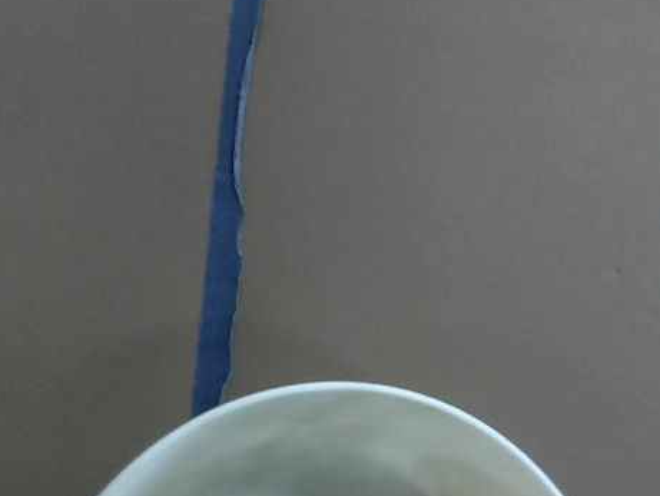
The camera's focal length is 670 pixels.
For the log: distance between the surface at (x=297, y=91) and the white bowl @ (x=318, y=394)? 99 mm
Need to know the nearer one: the white bowl @ (x=318, y=394) or the surface at (x=634, y=351). The white bowl @ (x=318, y=394)
Give me the direct distance from the surface at (x=182, y=138) to the surface at (x=634, y=351). 149 mm
